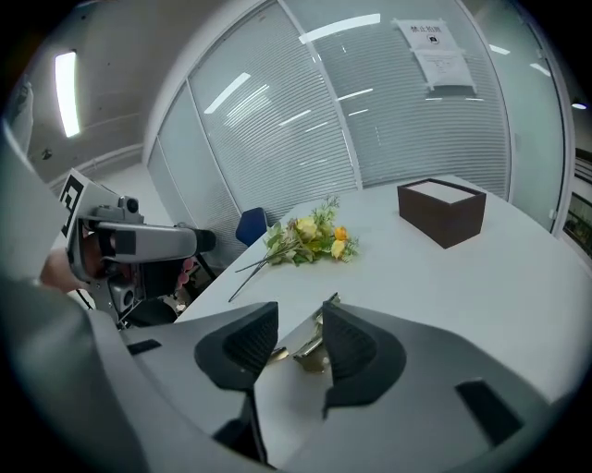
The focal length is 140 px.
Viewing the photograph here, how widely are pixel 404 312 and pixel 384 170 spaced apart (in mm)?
802

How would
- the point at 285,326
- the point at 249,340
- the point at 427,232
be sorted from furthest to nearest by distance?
the point at 427,232 → the point at 285,326 → the point at 249,340

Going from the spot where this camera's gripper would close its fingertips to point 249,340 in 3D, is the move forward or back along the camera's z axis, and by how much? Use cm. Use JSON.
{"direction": "back", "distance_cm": 3.8}

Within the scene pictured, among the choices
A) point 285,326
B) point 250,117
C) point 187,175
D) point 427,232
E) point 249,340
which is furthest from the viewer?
point 187,175

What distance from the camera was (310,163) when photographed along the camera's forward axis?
842mm

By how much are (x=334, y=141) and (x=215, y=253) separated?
216.7 centimetres

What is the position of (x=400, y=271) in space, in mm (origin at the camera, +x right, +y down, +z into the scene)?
(191, 68, 227)

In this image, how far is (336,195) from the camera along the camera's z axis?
0.872 m

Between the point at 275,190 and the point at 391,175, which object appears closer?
the point at 391,175

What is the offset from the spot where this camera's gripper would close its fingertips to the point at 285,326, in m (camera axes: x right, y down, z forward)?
(-0.015, 0.103, 0.108)

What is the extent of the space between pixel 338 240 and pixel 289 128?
0.846 metres

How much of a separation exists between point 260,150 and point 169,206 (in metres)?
2.367

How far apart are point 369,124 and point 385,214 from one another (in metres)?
0.570

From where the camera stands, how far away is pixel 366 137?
0.642 meters

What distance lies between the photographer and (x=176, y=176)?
1.492 metres

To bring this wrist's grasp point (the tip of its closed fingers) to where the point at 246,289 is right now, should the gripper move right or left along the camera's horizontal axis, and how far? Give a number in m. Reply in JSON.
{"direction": "left", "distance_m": 0.127}

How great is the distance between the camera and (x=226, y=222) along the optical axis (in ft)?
4.908

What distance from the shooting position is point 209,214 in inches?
61.71

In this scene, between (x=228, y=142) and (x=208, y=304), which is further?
(x=228, y=142)

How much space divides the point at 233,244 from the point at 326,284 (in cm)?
163.6

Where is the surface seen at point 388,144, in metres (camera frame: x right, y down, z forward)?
(0.493, -0.500, 0.616)

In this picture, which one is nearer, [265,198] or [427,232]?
[427,232]

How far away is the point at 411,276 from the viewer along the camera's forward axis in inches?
8.11

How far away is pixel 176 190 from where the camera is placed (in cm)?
165.9

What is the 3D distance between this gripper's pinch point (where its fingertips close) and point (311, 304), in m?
0.156

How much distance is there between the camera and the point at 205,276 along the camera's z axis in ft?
6.872

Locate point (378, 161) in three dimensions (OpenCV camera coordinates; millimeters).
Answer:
(459, -424, 684)
